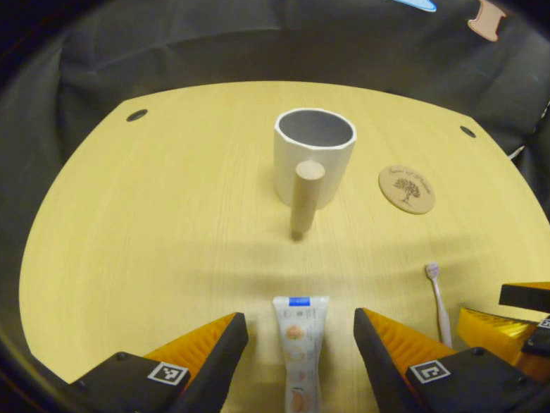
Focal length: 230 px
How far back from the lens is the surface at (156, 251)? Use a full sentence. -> Seen from the camera, the surface at (156, 251) lies at a depth of 9.4 in.
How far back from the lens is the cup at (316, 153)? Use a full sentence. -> Seen from the camera, the cup at (316, 153) lies at a depth of 7.5 in.
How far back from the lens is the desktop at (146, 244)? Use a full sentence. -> Seen from the camera, the desktop at (146, 244) lies at a depth of 9.6 in.
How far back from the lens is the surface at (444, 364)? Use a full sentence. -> Seen from the camera, the surface at (444, 364) lies at a depth of 2.0 in.
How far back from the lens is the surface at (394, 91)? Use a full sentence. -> Seen from the camera, the surface at (394, 91) lies at a depth of 19.0 in.
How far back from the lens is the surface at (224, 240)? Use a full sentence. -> Seen from the camera, the surface at (224, 240) lies at a depth of 9.8 in.
